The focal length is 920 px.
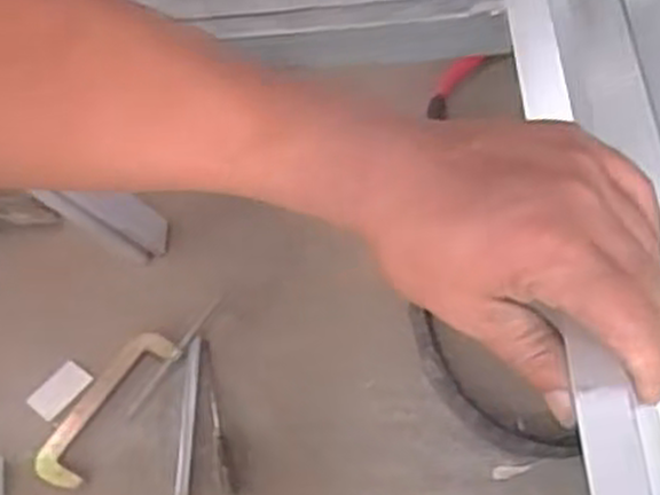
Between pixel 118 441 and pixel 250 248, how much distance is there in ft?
1.543

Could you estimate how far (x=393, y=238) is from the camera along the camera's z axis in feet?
1.196

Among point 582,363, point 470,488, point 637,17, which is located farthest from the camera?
point 470,488

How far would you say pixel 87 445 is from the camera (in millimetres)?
1610

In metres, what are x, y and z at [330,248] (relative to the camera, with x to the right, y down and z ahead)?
(0.000, 0.002, 1.797)

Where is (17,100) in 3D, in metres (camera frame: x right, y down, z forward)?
(-0.119, -0.056, 0.343)

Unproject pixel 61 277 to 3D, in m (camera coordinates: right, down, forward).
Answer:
(-0.550, 0.062, 1.850)

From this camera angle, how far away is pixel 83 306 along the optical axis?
1798 mm

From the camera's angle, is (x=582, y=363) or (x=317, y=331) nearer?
(x=582, y=363)

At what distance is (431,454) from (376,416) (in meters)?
0.119

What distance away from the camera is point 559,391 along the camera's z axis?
0.368 m

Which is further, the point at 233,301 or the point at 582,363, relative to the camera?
the point at 233,301

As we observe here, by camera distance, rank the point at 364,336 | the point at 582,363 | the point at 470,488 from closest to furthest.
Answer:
1. the point at 582,363
2. the point at 470,488
3. the point at 364,336

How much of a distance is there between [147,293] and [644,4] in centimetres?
114.4

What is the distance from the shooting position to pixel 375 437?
5.238 feet

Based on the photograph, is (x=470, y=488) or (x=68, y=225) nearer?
(x=470, y=488)

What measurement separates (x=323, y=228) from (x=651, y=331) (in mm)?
1507

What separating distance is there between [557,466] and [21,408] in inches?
37.68

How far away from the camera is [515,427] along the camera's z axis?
5.072 feet

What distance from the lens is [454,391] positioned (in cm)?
162.4

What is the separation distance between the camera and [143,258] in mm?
1874

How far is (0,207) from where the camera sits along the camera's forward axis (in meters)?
1.894

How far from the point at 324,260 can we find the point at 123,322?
412 millimetres
